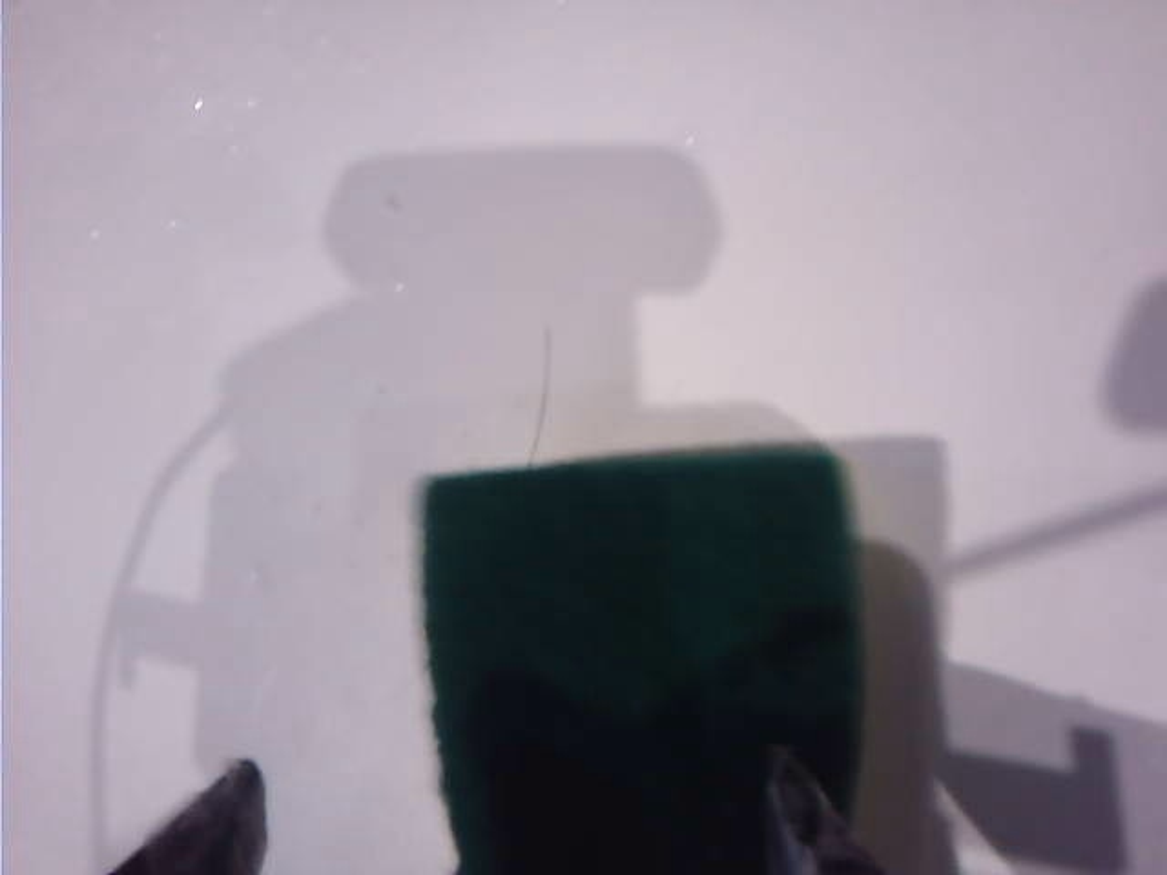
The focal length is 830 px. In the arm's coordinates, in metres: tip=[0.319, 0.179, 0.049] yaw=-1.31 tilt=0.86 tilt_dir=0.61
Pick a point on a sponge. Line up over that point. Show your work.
Sponge: at (639, 604)
Where the gripper would land: (626, 729)
Gap right in the picture ~ 0.002 m
Gap up in the picture ~ 0.018 m
Picture right, in the arm's axes = (cos(yaw), sin(yaw)) = (cos(-1.31), sin(-1.31)) = (0.258, -0.966)
Picture up, in the arm's axes = (-sin(yaw), cos(yaw)) = (0.966, 0.258)
Move = gap right * picture right + gap up * picture up = 0.002 * (0.258, -0.966) + 0.018 * (0.966, 0.258) = (0.018, 0.003) m
New position = tip + move = (0.319, 0.179) + (0.018, 0.003) = (0.337, 0.182) m
Length of the move = sqrt(0.018**2 + 0.003**2) = 0.018 m
Lined up before the move (within 0.02 m)? 0.018 < 0.02, so yes
